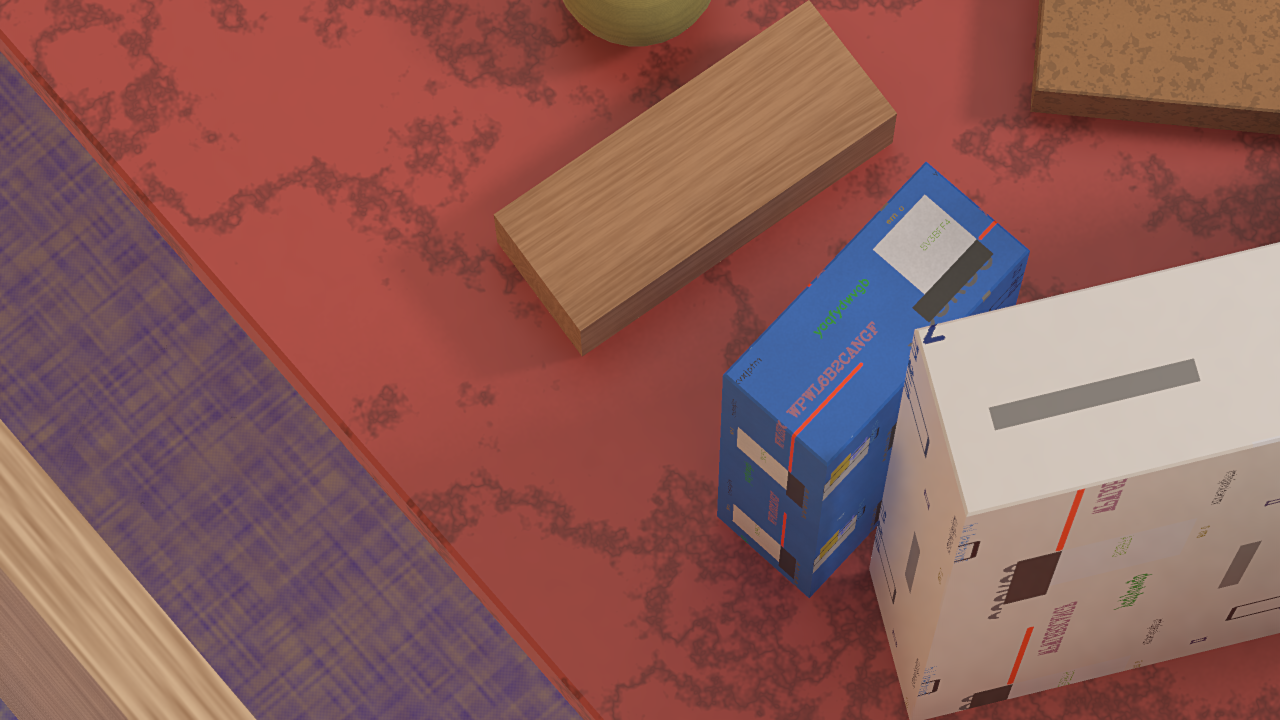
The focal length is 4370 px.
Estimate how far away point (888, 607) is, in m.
1.424
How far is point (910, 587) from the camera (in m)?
1.345
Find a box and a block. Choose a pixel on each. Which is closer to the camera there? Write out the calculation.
Box: pixel (850, 375), depth ≈ 129.2 cm
Block: pixel (695, 177), depth ≈ 146.3 cm
Comparison: 129.2 < 146.3
Closer to the camera: box
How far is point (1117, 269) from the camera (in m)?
1.485
